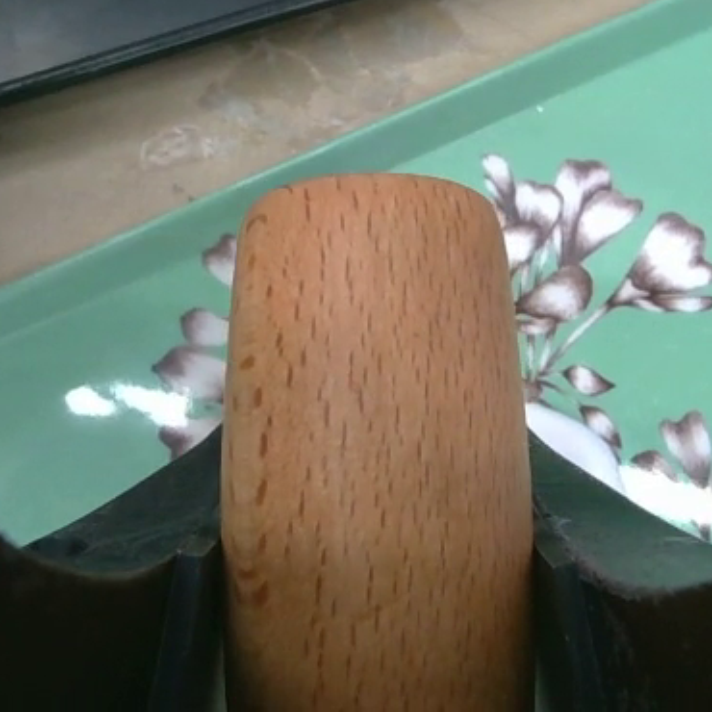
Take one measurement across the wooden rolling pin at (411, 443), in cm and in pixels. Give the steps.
Physical size ≈ 3.3 cm
Edge pixels: (224, 443), (526, 443)
Size in the image = 526 - 224 = 302 px
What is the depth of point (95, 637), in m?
0.048
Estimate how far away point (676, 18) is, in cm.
27.8
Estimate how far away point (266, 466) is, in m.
0.086
